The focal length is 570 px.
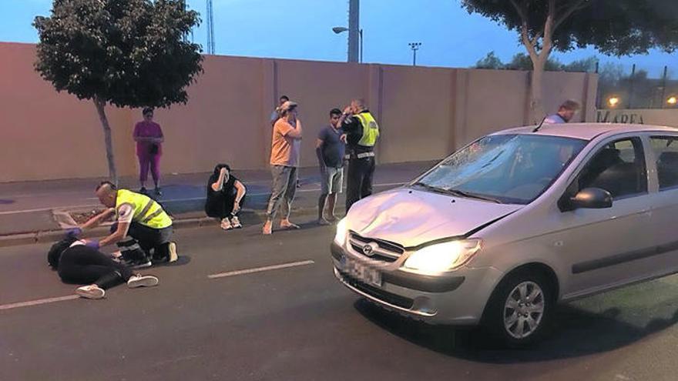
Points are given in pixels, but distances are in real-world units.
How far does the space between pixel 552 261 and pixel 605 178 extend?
102 cm

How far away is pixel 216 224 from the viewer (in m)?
9.00

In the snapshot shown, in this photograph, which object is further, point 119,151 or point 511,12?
point 511,12

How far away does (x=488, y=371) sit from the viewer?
386 centimetres

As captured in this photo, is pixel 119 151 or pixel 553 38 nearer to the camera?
pixel 119 151

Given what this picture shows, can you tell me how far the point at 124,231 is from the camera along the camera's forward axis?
19.8ft

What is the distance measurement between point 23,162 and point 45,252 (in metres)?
6.08

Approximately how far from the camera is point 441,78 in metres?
17.8

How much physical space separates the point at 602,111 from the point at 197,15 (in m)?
21.7

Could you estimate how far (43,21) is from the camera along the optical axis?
818cm

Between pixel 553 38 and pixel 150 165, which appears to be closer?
pixel 150 165

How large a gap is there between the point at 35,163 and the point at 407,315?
36.4 feet

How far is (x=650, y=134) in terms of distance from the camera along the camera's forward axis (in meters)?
5.00

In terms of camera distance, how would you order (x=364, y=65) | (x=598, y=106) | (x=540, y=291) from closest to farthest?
(x=540, y=291) < (x=364, y=65) < (x=598, y=106)

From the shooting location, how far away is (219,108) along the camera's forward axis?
1414cm

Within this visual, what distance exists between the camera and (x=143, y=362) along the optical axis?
13.0 ft

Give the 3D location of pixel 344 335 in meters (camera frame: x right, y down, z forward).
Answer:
(0.05, 1.14, 4.46)

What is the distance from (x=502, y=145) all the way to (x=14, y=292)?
493 cm

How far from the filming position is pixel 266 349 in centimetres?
421

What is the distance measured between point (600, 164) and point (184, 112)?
10913mm

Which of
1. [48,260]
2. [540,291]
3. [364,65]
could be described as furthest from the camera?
[364,65]

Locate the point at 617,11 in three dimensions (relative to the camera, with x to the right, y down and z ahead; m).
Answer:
(7.87, -5.07, 15.98)

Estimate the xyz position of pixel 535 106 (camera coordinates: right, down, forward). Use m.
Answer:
(5.64, -2.40, 16.19)
